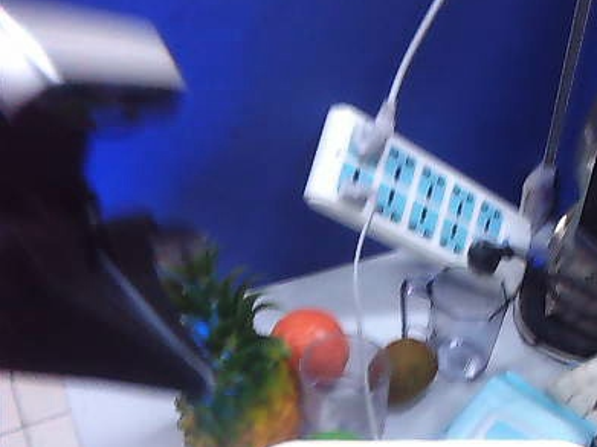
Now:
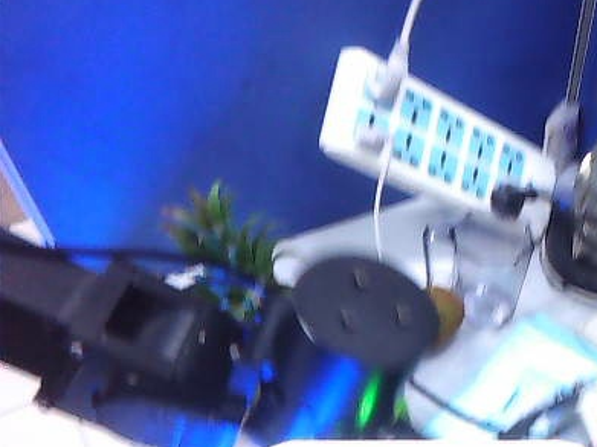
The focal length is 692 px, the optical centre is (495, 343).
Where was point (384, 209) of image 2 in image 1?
[363, 260]
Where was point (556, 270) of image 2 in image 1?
[529, 327]
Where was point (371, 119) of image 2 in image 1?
[356, 174]
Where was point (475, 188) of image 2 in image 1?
[453, 243]
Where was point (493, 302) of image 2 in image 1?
[467, 356]
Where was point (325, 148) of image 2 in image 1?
[309, 200]
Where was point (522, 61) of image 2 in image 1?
[504, 126]
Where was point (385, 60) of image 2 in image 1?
[373, 118]
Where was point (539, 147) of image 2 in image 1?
[516, 207]
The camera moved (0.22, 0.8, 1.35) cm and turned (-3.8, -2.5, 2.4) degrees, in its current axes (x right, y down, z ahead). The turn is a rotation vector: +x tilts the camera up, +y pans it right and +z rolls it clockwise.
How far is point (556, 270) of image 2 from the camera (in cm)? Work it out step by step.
In image 1: (529, 327)
Lens distortion: small
Corrected for the turn = (529, 327) rotated by (3.8, 2.5, -2.4) degrees = (558, 279)
Disparity in y = 279 - 270 = 9 px, too small to triangulate
Depth by eye ≈ 75.2 cm
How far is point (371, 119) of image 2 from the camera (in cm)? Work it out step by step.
In image 1: (356, 174)
Lens distortion: small
Corrected for the turn = (356, 174) rotated by (3.8, 2.5, -2.4) degrees = (377, 132)
Disparity in y = 132 - 119 = 13 px
Pixels from centre = 132 - 343 = -211 px
Depth = (focal length × move down - pixels from centre × move ahead) / disparity = (692 × 0.8 - (-211) × 1.35) / 13 = (553.6 - (-284.85)) / 13 = 838.45 / 13 = 64.5 cm
